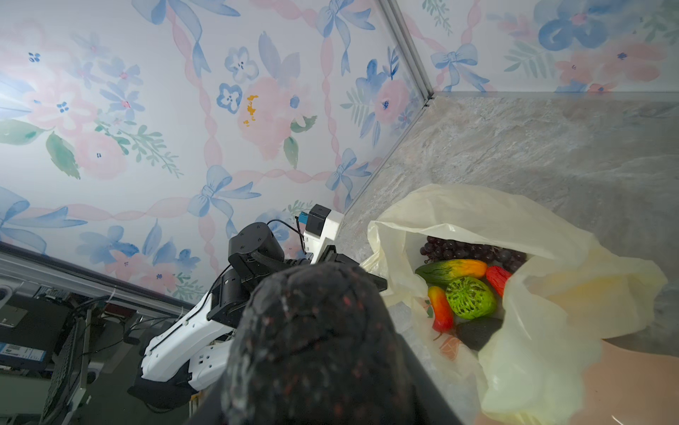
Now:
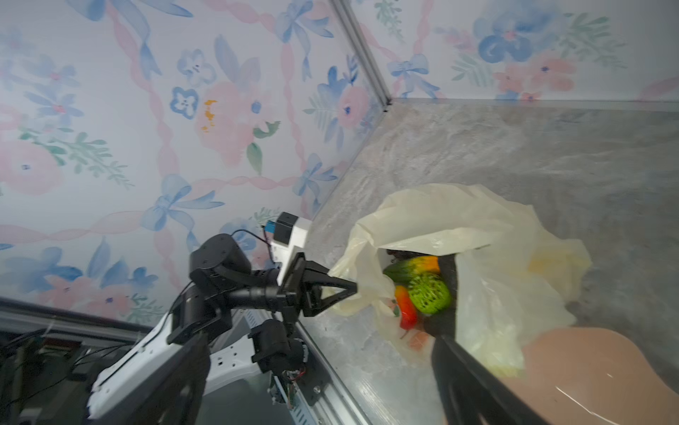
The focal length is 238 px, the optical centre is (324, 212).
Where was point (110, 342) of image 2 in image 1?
[159, 313]
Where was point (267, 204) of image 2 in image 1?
[301, 197]
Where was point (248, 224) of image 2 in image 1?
[282, 215]
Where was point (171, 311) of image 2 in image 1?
[211, 291]
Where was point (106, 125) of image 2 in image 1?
[163, 119]
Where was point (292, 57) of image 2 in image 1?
[332, 52]
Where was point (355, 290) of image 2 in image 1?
[386, 286]
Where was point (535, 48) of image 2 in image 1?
[612, 31]
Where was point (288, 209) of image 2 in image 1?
[321, 202]
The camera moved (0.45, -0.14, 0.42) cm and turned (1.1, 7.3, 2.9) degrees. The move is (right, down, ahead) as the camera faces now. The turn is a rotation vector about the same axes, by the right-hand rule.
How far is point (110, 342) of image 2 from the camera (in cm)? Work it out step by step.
Same point in image 1: (159, 313)
Lens distortion: small, but non-square pixels can throw off triangulation
Estimated depth ≈ 59.0 cm
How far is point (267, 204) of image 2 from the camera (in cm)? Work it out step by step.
Same point in image 1: (301, 197)
Lens distortion: small
Corrected for the turn = (301, 197) rotated by (-1.1, -7.3, -2.9) degrees = (269, 203)
Shift in x = 269 - 267 = 2 px, too small to triangulate
Estimated depth ≈ 74.2 cm
